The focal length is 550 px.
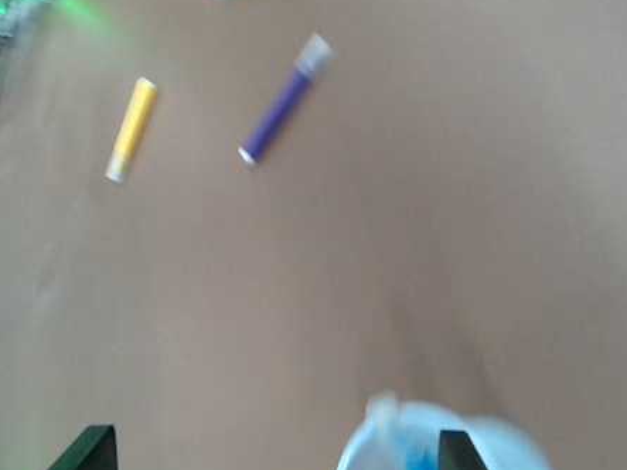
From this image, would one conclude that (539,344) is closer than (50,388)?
Yes

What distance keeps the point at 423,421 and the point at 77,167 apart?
607 millimetres

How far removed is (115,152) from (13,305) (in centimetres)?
26.1

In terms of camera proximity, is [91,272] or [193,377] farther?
[91,272]

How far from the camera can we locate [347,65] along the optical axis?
0.480 meters

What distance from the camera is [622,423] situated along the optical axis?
0.284 meters

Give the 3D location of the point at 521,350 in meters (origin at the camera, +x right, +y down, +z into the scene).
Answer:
(0.125, 0.069, 0.325)

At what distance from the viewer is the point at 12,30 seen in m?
1.049

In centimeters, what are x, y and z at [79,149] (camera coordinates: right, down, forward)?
(-31.7, -11.6, 74.6)

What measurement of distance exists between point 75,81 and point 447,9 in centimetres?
59.9

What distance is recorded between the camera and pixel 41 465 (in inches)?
23.53

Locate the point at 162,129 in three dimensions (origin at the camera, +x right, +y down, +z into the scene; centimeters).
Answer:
(-17.4, -12.1, 63.3)

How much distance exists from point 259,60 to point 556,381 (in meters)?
0.410

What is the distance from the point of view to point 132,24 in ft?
2.463

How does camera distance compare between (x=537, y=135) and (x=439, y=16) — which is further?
(x=439, y=16)

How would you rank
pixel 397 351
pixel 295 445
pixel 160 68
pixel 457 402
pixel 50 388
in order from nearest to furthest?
pixel 457 402
pixel 397 351
pixel 295 445
pixel 50 388
pixel 160 68

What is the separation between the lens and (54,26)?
3.029ft

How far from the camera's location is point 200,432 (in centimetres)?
46.7

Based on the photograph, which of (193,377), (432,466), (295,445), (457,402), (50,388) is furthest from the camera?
(50,388)

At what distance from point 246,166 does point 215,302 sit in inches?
5.18

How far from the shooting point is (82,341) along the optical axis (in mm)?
614

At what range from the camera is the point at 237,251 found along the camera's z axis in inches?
19.69

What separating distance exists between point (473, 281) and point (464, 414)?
0.276 ft
